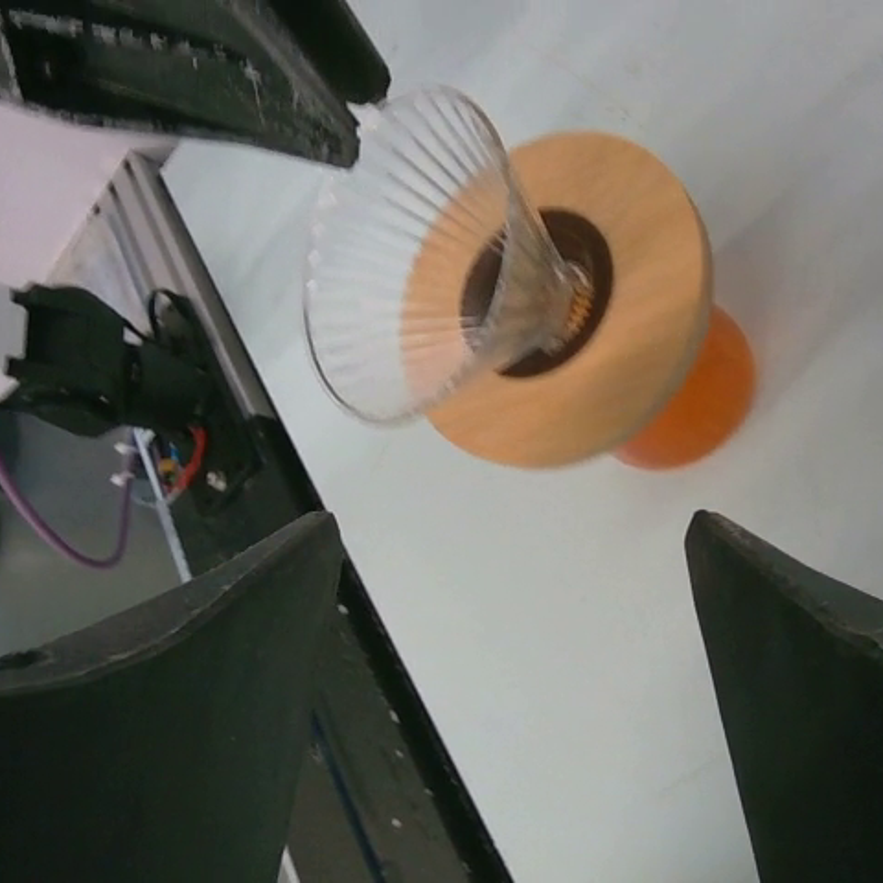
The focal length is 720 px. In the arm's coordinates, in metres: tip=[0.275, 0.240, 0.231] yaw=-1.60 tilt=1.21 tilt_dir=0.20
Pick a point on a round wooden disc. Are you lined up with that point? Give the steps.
Round wooden disc: at (565, 414)
Going straight down, the gripper lands at: (765, 582)
Error right in the image ≈ -0.026 m
Error up in the image ≈ 0.048 m
Image right, in the arm's axes = (cos(yaw), sin(yaw)) = (cos(-1.60), sin(-1.60)) = (-0.029, -1.000)
Image up, in the arm's axes = (-sin(yaw), cos(yaw)) = (1.000, -0.029)
Move = error right × image right + error up × image up = -0.026 × (-0.029, -1.000) + 0.048 × (1.000, -0.029) = (0.049, 0.025) m
Target = tip + move = (0.275, 0.240) + (0.049, 0.025) = (0.324, 0.265) m
Distance to move = √(0.049² + 0.025²) = 0.055 m
Lined up (within 0.02 m)? 0.055 ≥ 0.02, so no
